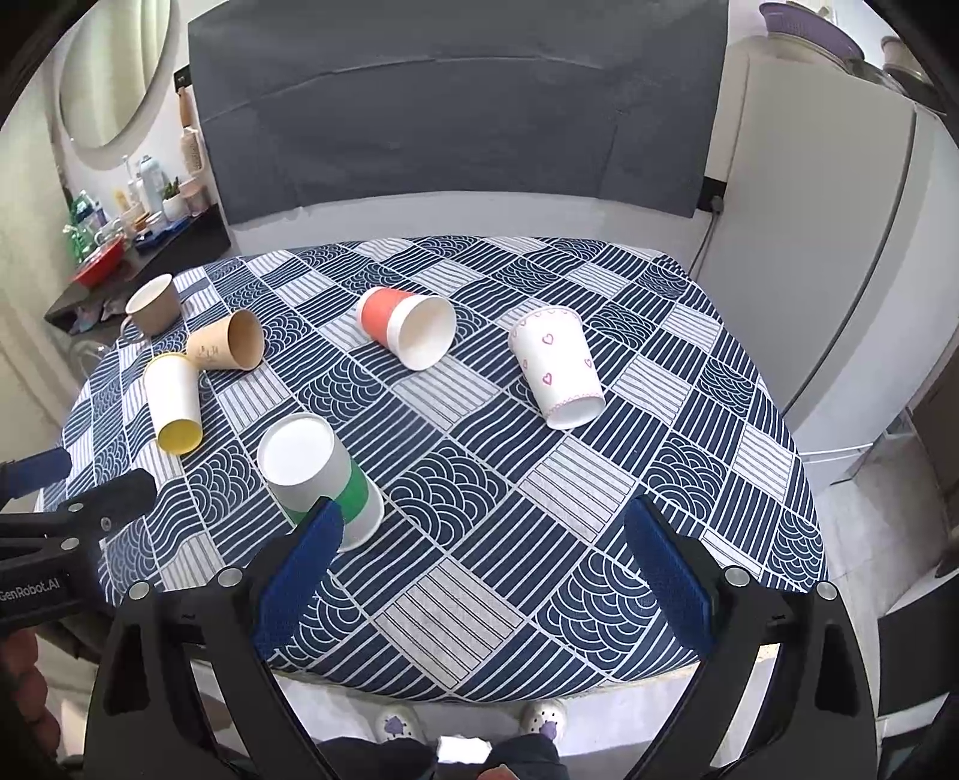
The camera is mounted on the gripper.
open gripper how much for the heart-print cup at pixel [547, 342]?
1) 5.9 cm
2) 9.6 cm
3) 15.6 cm
4) 25.4 cm
1
What is the true length of the red-and-white cup at pixel [414, 326], not its size in pixels?
1) 10.2 cm
2) 6.3 cm
1
What size is the heart-print cup at pixel [547, 342] along its longest edge?
1) 10.7 cm
2) 7.5 cm
3) 5.3 cm
1
How wide should I open the fingers to get around the red-and-white cup at pixel [414, 326]?
1) 10.3 cm
2) 6.3 cm
2
I'm trying to figure out if the red-and-white cup at pixel [414, 326] or the grey headboard at pixel [321, 101] is closer to the camera. Which?
1) the grey headboard
2) the red-and-white cup
2
Along the viewing direction, how far away is the heart-print cup at pixel [547, 342]?
1) 49.5 cm
2) 30.1 cm
2
